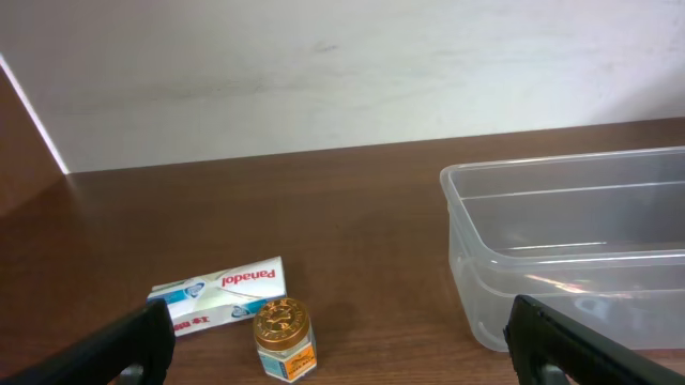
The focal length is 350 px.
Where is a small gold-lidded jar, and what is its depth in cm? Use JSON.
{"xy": [284, 335], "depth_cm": 23.4}
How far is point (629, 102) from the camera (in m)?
0.59
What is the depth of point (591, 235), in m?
0.33
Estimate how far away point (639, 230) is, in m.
0.33
